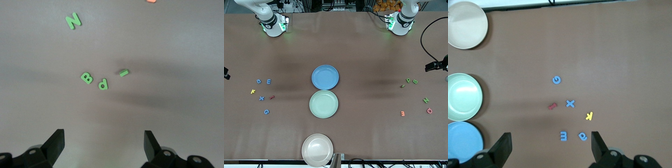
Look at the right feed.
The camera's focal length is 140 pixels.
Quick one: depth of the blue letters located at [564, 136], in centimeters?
54.3 centimeters.

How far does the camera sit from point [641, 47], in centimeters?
52.9 centimeters.

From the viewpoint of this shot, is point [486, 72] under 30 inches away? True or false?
True.

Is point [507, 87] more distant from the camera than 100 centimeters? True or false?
False.

